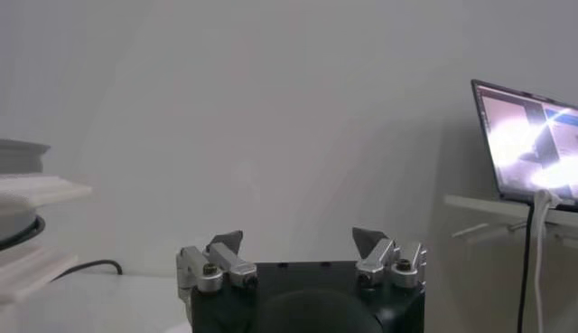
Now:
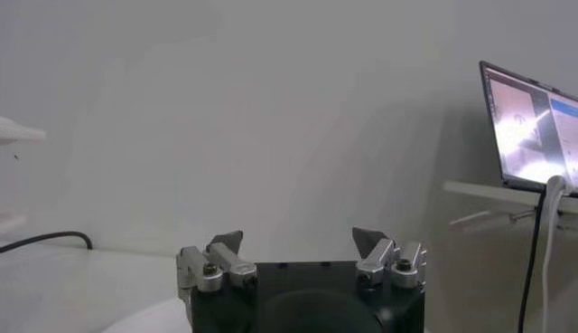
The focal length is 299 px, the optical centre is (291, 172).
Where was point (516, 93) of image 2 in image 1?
[509, 107]
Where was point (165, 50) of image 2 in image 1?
[179, 91]
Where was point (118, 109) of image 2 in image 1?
[140, 146]
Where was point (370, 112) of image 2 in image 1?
[370, 133]
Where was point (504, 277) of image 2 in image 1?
[516, 285]
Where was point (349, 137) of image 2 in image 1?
[352, 158]
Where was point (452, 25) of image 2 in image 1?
[444, 46]
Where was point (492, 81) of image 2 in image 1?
[484, 98]
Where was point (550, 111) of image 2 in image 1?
[545, 121]
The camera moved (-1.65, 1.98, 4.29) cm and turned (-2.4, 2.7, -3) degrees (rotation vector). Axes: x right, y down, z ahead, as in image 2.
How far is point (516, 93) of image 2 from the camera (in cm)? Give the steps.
Same point in image 1: (509, 107)
Lens distortion: small
With the camera's turn undone = (509, 107) rotated by (2.4, -2.7, 3) degrees = (493, 107)
Parallax in x = 493 - 516 = -23 px
Pixels from centre = 493 - 291 = 202 px
Depth = (focal length · move right - pixels from centre · move ahead) / parallax = (299 · (-1.65) - 202 · 4.29) / (-23) = (-493.35 - 866.58) / (-23) = -1359.93 / (-23) = 59.1 cm
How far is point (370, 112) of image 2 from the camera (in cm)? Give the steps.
Same point in image 1: (370, 133)
Lens distortion: small
With the camera's turn undone = (370, 133) rotated by (2.4, -2.7, 3) degrees = (358, 125)
Parallax in y = 125 - 112 = 13 px
Pixels from centre = 125 - 172 = -47 px
Depth = (focal length · move down - pixels from centre · move ahead) / parallax = (299 · 1.98 - (-47) · 4.29) / 13 = (592.02 - (-201.63)) / 13 = 793.65 / 13 = 61.0 cm
